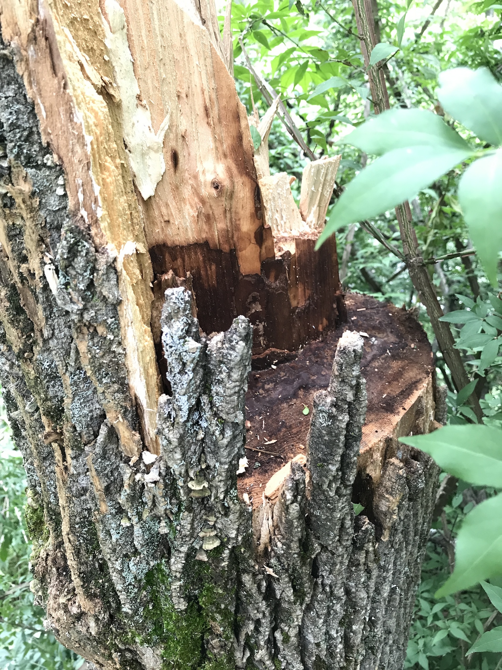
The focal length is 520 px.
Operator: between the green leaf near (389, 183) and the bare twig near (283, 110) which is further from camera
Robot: bare twig
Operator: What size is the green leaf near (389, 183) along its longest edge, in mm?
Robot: 86
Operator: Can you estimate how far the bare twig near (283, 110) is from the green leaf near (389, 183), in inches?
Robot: 21.8
